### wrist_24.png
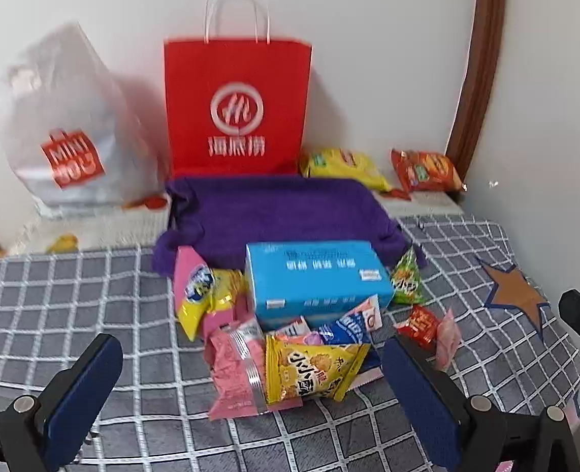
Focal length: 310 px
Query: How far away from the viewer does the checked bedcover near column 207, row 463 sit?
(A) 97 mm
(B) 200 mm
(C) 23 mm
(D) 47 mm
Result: (B) 200 mm
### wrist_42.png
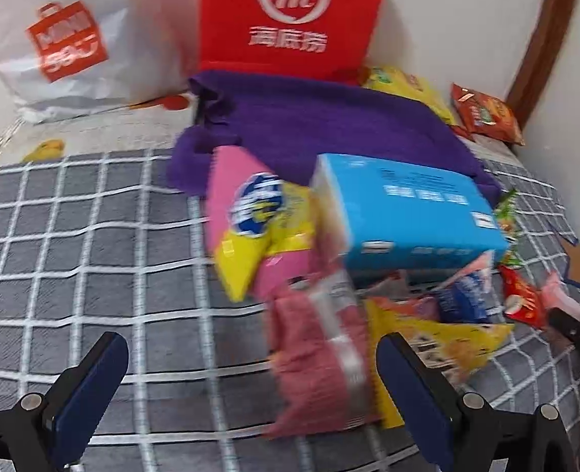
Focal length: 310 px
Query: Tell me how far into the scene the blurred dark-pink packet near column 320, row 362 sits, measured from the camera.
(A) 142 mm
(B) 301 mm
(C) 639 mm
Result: (A) 142 mm
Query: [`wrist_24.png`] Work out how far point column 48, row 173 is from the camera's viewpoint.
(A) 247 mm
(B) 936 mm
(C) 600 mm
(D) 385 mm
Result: (D) 385 mm
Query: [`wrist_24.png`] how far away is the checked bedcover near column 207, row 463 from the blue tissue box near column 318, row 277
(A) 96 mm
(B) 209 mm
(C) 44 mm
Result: (B) 209 mm
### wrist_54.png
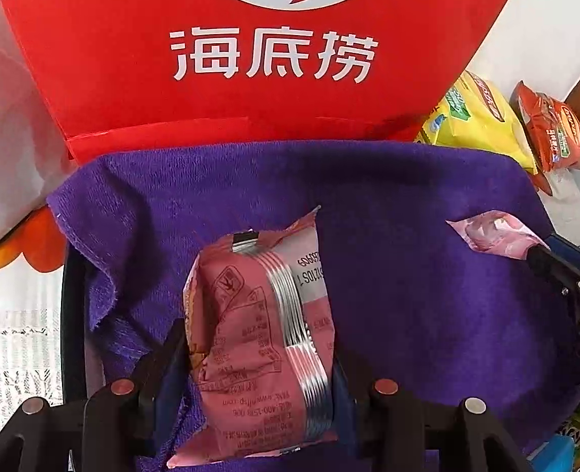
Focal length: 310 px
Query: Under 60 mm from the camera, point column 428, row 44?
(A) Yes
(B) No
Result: (B) No
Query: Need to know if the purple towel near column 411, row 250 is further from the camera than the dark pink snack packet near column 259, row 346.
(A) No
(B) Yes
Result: (B) Yes
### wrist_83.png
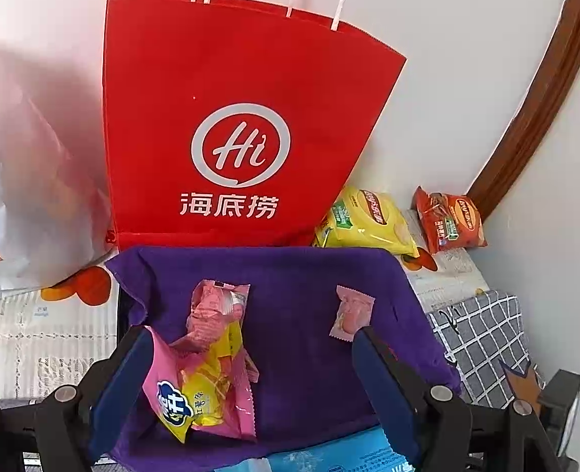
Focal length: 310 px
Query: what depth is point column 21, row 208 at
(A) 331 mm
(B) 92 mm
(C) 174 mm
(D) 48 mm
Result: (C) 174 mm
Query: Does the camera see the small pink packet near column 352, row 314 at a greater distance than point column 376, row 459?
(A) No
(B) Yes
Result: (B) Yes
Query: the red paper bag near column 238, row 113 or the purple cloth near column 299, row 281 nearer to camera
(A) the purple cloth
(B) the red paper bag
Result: (B) the red paper bag
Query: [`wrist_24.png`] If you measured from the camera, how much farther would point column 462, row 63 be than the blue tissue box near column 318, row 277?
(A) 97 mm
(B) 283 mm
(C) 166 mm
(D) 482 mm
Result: (B) 283 mm
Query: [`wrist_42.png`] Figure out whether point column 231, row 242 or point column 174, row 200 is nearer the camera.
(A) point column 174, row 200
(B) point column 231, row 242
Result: (B) point column 231, row 242
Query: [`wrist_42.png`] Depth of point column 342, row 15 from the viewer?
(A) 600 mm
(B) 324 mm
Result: (B) 324 mm
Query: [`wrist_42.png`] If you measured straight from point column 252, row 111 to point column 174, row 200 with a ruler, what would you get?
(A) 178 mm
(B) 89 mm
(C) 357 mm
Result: (A) 178 mm
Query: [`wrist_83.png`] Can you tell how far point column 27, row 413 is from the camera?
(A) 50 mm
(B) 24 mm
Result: (A) 50 mm
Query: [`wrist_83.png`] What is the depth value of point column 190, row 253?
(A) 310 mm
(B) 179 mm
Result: (A) 310 mm
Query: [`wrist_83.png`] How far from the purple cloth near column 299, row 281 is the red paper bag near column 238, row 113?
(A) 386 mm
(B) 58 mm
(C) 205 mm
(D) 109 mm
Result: (C) 205 mm
